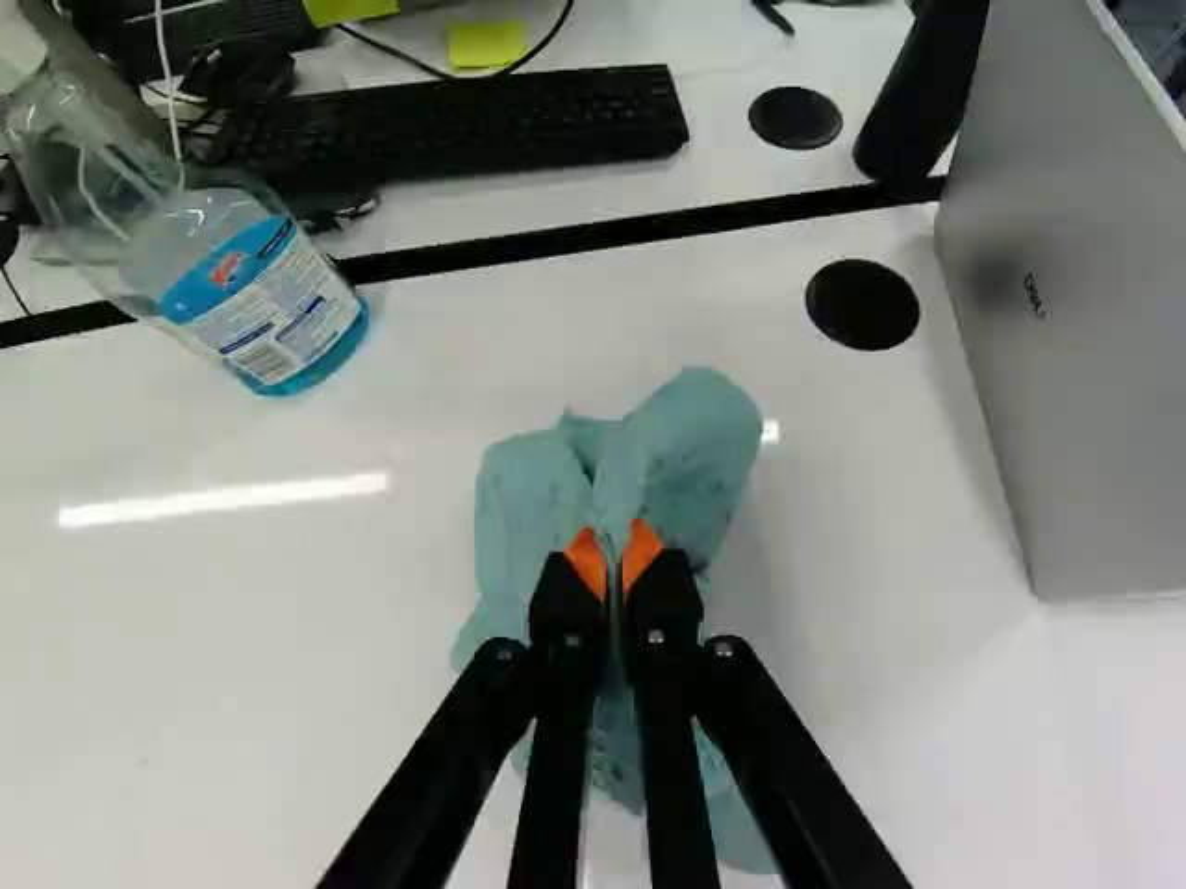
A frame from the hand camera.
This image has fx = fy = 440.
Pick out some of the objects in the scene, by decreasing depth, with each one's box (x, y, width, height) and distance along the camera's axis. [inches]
1. yellow sticky note: [448, 20, 78, 49]; 18.5 in
2. black keyboard: [208, 65, 481, 131]; 15.7 in
3. black cylindrical object: [854, 0, 136, 183]; 13.5 in

